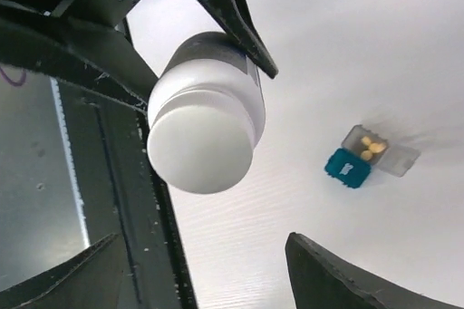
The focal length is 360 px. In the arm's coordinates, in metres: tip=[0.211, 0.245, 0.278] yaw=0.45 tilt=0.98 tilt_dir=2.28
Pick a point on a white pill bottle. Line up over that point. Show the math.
White pill bottle: at (207, 114)
Where the gripper would land: (295, 225)
Gap right in the image ≈ 0.012 m (measured parallel to the ground, though from here the point appears left of the landing spot)
Gap up in the image ≈ 0.044 m
Image right, in the arm's axes = (cos(yaw), sin(yaw)) = (cos(0.45), sin(0.45)) = (0.900, 0.435)
Image up, in the arm's axes = (-sin(yaw), cos(yaw)) = (-0.435, 0.900)
Move = gap right · image right + gap up · image up = 0.012 · (0.900, 0.435) + 0.044 · (-0.435, 0.900) = (-0.008, 0.045) m
New position = tip + move = (0.211, 0.245) + (-0.008, 0.045) = (0.203, 0.290) m
Length of the move = √((-0.008)² + 0.045²) = 0.046 m
Lined up before the move (within 0.02 m)? 0.046 ≥ 0.02, so no
